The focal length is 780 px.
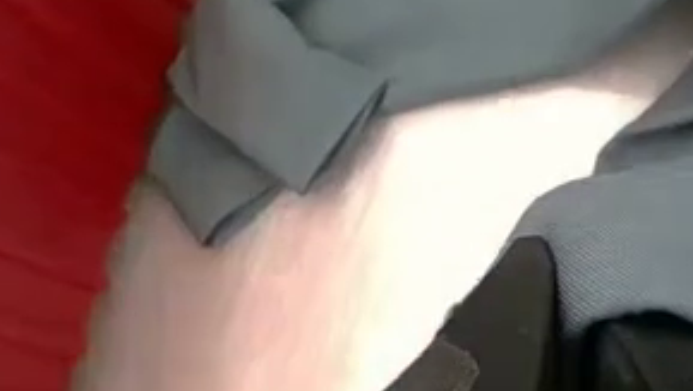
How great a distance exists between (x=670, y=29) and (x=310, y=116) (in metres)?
0.182

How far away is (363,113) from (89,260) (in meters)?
0.146

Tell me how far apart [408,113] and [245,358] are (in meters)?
0.141

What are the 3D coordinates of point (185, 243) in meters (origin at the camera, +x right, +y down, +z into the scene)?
(-0.079, 0.024, 0.419)

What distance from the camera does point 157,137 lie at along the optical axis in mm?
433

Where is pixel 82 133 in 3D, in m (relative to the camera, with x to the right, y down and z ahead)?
(-0.119, -0.030, 0.384)

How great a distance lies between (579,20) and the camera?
1.185ft

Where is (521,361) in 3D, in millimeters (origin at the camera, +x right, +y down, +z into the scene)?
(16, 15, 69)

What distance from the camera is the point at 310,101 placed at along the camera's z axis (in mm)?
395

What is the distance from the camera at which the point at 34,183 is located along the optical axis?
357mm

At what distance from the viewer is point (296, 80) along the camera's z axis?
398 millimetres

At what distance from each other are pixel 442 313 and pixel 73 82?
0.196 m

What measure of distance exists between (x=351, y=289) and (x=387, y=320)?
24 millimetres

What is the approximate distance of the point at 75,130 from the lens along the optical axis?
0.379 m

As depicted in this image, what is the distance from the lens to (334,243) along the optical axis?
386 millimetres

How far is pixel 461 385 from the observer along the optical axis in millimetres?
66

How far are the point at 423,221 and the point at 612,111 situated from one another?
0.341 ft

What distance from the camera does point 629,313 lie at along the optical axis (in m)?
0.078
